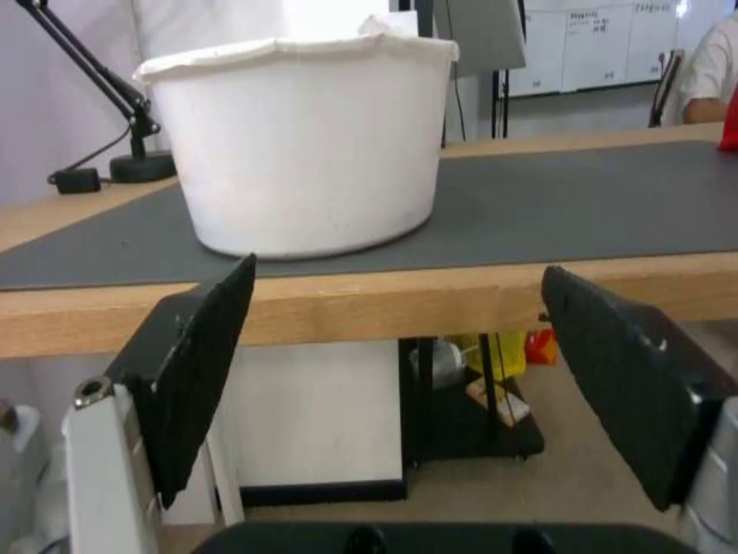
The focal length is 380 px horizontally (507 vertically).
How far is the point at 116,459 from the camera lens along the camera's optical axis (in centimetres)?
6.3

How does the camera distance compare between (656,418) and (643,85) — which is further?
(643,85)

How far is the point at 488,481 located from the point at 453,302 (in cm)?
106.1

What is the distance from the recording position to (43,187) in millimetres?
838

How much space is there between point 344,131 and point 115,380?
162 mm

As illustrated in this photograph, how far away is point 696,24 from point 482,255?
3.581m

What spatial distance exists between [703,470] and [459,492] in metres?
1.129

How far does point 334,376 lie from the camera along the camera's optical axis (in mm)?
1017

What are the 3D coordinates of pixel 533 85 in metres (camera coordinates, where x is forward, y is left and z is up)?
(2.743, -1.231, 1.065)

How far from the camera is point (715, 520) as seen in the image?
69 mm

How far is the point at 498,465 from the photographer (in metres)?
1.151

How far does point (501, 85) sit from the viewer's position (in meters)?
2.470

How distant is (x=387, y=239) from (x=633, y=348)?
17.8 cm

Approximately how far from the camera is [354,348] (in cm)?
99.5

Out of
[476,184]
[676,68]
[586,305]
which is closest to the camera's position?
[586,305]

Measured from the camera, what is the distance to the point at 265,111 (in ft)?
0.668

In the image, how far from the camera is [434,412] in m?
1.274

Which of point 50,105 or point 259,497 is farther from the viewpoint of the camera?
point 259,497

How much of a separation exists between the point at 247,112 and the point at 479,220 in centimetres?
17.9

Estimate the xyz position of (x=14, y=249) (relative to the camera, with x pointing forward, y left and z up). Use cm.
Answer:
(30.2, 29.1, 1.7)

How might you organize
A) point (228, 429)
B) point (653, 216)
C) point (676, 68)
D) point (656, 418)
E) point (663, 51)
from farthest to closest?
point (663, 51), point (676, 68), point (228, 429), point (653, 216), point (656, 418)

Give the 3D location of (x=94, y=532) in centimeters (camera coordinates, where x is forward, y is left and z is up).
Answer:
(5.5, 4.1, -2.9)
